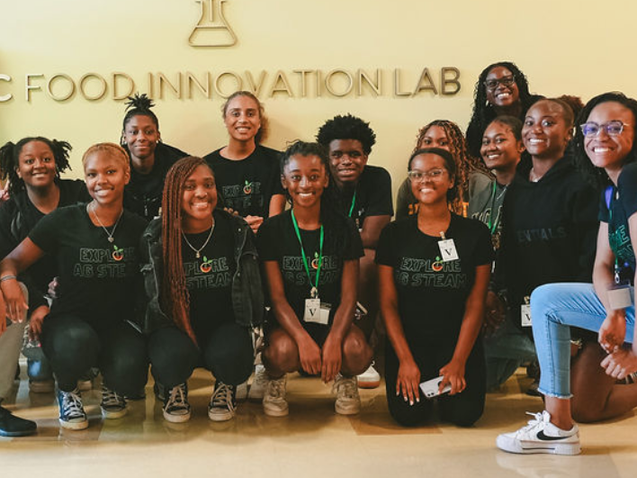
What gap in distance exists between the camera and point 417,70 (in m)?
4.86

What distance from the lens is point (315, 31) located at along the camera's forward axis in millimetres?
4777

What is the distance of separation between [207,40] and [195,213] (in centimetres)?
158

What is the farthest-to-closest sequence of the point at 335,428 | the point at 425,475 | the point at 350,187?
1. the point at 350,187
2. the point at 335,428
3. the point at 425,475

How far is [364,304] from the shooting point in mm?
4118

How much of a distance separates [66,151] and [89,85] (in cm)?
40

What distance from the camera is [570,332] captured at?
3.67 meters

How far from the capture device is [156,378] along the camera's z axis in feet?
11.3

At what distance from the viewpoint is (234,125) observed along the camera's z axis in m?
4.38

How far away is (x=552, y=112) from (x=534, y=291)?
3.03 feet

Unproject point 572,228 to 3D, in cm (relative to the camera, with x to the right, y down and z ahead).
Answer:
(105, -5, 375)

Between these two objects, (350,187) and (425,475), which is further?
(350,187)

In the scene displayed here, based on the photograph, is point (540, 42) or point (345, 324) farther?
point (540, 42)

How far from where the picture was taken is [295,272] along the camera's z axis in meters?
3.67

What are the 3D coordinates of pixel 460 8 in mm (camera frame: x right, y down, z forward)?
(783, -1283, 4861)

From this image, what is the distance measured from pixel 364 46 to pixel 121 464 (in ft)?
9.08

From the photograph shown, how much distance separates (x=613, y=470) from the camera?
3.08 m

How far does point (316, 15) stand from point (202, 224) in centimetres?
175

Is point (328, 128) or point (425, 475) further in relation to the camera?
point (328, 128)

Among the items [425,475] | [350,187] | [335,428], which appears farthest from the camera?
[350,187]

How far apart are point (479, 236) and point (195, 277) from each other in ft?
3.83

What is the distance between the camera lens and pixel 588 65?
16.4 ft

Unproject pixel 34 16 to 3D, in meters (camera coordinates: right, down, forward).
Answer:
(-1.56, -1.23, 4.57)
